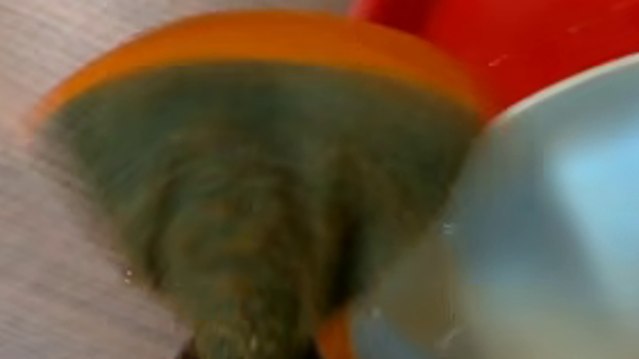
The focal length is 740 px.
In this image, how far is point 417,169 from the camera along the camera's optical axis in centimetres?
12.9

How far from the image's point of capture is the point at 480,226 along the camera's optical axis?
0.453 ft

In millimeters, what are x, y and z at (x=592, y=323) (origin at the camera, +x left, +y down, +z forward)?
(-48, 25, 140)

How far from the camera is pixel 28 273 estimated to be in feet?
0.50

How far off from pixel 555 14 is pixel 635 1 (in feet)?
0.05

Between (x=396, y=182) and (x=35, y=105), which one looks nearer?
(x=396, y=182)

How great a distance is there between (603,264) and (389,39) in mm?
55

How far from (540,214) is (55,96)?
0.322 ft

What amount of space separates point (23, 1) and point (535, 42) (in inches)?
4.11

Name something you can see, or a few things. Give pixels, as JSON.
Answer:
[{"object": "orange-and-green sponge", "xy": [253, 157]}]

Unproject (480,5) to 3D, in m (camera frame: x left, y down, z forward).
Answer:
(-0.031, -0.033, 0.142)

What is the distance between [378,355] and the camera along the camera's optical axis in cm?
14.1

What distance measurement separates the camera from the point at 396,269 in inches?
5.45

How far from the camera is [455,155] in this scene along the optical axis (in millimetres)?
135

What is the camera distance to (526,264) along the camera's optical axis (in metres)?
0.14

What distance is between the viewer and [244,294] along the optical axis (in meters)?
0.08
